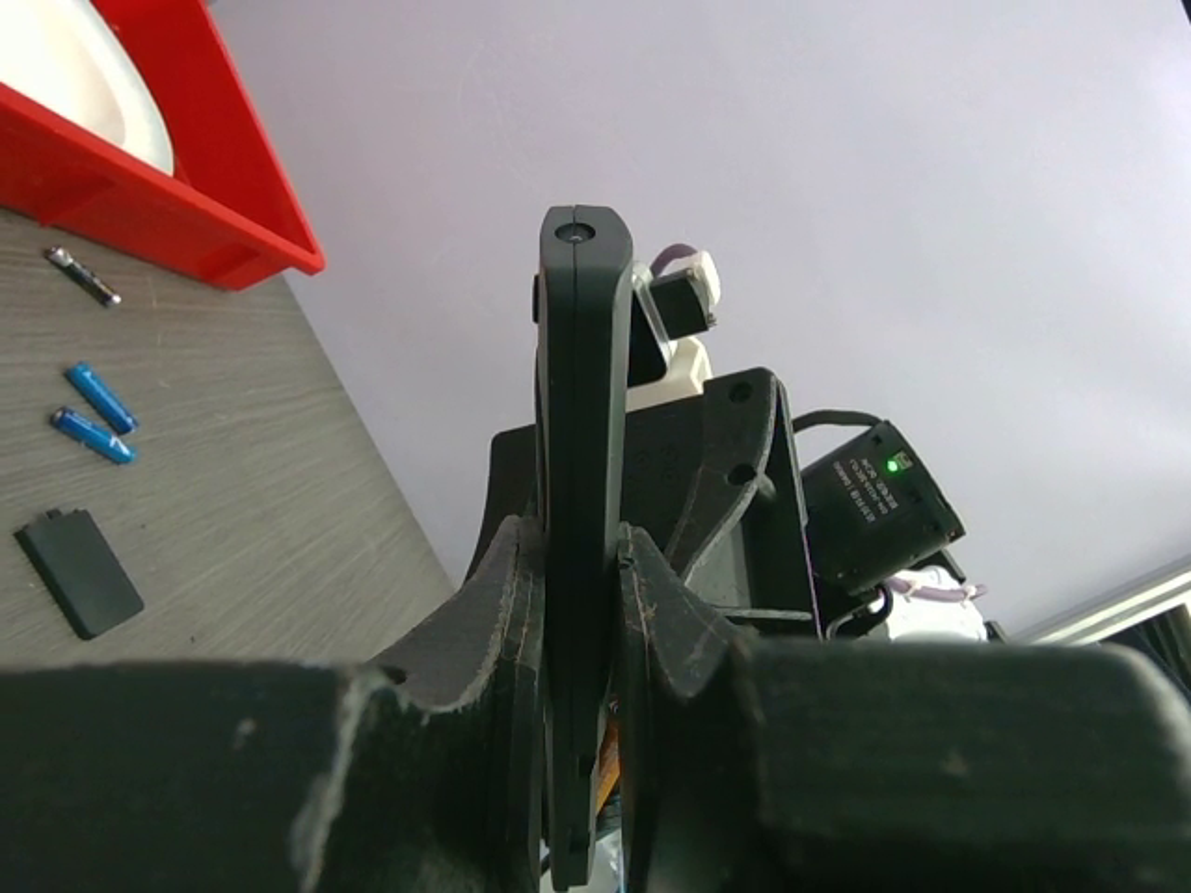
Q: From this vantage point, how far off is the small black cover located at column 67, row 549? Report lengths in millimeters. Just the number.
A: 325
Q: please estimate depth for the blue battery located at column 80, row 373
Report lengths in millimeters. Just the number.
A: 381
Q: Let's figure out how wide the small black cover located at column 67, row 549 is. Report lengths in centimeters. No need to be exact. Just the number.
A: 3
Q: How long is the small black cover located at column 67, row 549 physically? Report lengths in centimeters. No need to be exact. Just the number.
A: 6
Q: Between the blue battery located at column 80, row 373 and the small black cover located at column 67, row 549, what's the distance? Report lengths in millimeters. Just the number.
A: 108
